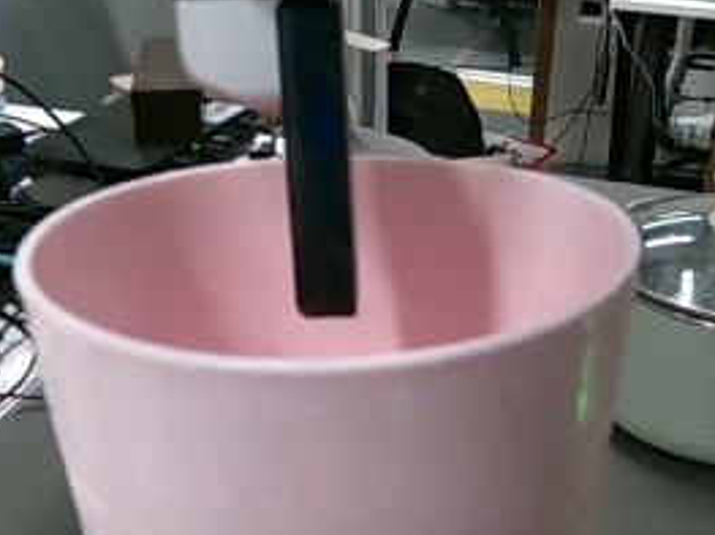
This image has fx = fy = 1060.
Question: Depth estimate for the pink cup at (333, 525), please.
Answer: approximately 96 millimeters

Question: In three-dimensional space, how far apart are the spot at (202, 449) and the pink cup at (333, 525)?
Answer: approximately 14 millimeters

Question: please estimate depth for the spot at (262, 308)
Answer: approximately 152 millimeters

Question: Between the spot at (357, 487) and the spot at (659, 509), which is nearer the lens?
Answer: the spot at (357, 487)

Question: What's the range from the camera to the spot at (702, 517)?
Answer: approximately 747 millimeters

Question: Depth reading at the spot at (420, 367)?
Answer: approximately 90 millimeters

